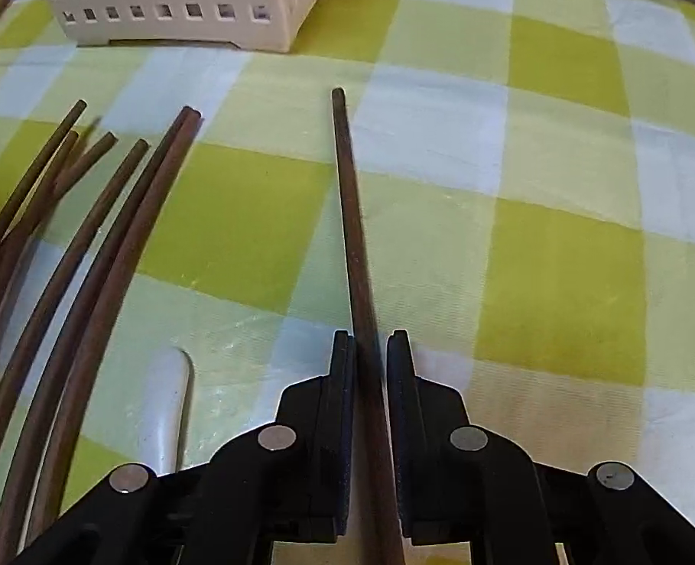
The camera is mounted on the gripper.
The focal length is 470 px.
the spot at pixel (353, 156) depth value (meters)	0.16
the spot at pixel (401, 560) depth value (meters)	0.11
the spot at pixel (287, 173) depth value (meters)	0.16
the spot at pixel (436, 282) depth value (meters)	0.14
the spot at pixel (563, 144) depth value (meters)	0.16
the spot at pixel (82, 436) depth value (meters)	0.13
